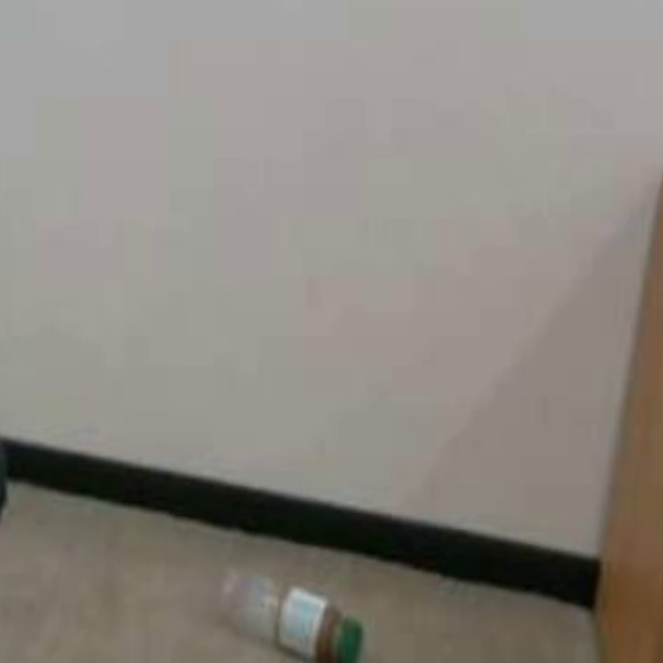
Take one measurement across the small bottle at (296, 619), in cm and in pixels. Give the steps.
Actual span ≈ 18.0 cm
Opposite edges: (223, 588), (361, 648)
Span in the image = √((361 − 223)² + (648 − 588)²) = 150 px
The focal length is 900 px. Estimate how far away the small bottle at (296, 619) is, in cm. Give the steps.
Distance from the camera = focal length × actual span / span in the image = 900 × 18.0 / 150 = 108.0 cm
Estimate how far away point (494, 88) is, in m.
1.067
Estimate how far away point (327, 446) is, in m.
1.221
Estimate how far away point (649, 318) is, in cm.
105.6
